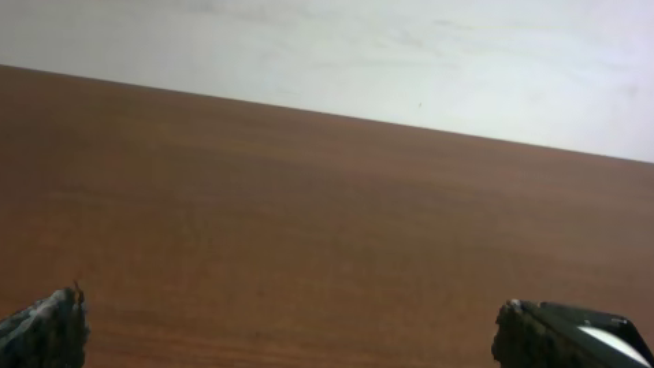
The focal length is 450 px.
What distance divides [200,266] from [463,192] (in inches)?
11.82

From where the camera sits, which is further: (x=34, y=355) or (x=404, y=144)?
(x=404, y=144)

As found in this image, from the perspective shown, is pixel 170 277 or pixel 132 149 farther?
pixel 132 149

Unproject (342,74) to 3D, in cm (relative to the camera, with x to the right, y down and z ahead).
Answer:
(2.0, -14.8, 59.5)

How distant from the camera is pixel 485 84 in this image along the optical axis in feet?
1.966

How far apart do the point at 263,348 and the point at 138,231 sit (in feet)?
0.491

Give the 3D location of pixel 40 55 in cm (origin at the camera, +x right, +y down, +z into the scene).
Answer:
(-39.9, -17.9, 58.4)

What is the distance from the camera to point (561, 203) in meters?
0.516

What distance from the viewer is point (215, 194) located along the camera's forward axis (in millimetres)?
424

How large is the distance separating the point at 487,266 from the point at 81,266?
333 mm

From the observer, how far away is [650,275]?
0.429 metres

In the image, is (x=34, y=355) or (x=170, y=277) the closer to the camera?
(x=34, y=355)

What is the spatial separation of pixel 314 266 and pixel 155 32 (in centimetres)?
39.9

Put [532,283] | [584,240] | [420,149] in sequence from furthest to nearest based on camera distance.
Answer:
[420,149] > [584,240] > [532,283]

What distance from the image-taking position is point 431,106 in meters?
0.617

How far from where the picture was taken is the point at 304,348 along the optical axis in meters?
0.297

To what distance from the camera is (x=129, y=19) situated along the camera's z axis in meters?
0.558

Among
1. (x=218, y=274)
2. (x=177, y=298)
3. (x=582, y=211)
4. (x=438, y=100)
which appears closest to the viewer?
(x=177, y=298)

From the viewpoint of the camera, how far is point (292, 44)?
1.884 ft

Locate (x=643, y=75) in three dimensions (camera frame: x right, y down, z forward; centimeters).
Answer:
(40.9, -14.0, 58.9)

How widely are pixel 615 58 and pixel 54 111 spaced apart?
0.702m

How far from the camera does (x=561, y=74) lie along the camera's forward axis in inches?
23.23

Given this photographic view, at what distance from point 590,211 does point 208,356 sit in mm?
441
